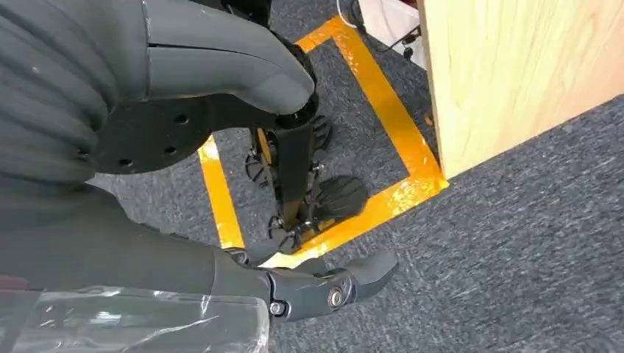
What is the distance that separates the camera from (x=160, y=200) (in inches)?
36.80

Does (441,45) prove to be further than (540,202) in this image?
No

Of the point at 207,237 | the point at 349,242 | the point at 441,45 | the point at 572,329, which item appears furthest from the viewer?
the point at 207,237

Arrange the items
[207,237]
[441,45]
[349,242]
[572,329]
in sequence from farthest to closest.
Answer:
[207,237]
[349,242]
[572,329]
[441,45]

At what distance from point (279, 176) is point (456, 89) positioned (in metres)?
0.266

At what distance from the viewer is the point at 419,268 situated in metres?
0.618

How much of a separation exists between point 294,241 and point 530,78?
1.706ft

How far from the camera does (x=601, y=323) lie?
0.497 metres

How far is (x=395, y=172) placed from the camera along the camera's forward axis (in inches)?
27.68

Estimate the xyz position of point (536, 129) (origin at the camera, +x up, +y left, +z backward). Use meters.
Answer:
(0.092, -0.420, -0.591)

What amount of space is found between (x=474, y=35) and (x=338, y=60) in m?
0.569

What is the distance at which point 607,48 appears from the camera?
43.2 cm

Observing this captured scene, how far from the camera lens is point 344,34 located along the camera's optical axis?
88.1cm

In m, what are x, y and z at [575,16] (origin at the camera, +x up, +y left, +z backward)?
(0.182, -0.295, -0.353)

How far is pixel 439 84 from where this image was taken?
1.229ft

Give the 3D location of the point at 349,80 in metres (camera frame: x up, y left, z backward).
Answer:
(0.255, -0.095, -0.826)

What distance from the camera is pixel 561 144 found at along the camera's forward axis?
59.4cm

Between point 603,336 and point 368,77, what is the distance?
671 millimetres

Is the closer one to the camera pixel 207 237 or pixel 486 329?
pixel 486 329

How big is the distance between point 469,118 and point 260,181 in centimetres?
52.4

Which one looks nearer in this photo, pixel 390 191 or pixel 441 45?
pixel 441 45

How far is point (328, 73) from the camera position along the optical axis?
85.8 cm

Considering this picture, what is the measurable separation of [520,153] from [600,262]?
222mm
